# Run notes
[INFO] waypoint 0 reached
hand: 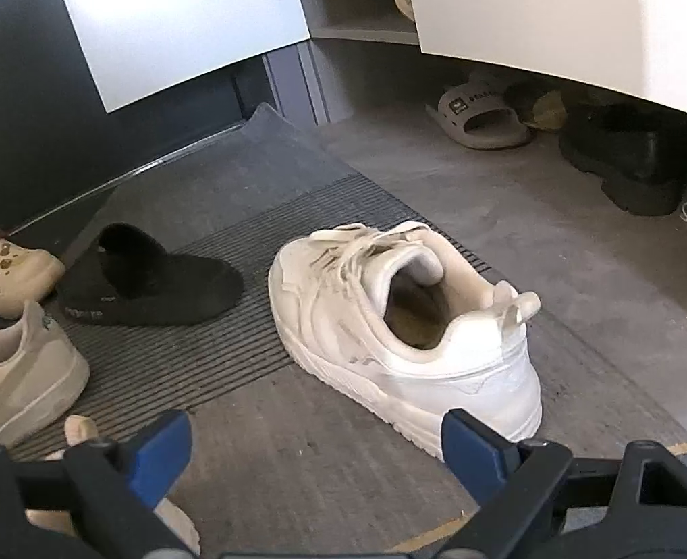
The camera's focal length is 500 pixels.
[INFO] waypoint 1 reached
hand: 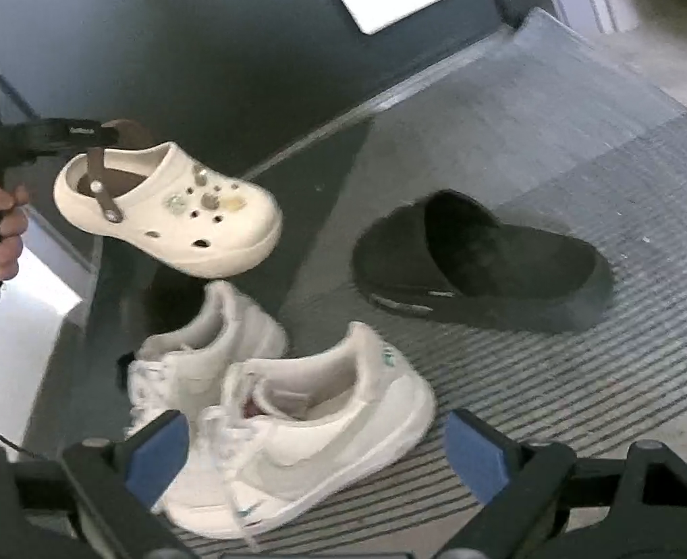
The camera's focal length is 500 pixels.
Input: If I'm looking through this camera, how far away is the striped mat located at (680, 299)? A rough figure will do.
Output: about 338 mm
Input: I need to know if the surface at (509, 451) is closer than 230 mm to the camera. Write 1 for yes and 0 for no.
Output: 1
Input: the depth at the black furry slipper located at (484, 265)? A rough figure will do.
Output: about 439 mm
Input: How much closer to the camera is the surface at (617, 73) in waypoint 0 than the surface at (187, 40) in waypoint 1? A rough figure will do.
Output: 432 mm
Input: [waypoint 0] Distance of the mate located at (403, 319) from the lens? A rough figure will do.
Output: about 348 mm
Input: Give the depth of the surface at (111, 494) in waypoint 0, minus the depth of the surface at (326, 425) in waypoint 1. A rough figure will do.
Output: -266 mm
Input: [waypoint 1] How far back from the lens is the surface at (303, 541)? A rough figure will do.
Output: about 370 mm
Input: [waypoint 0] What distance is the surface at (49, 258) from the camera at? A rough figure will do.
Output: about 614 mm
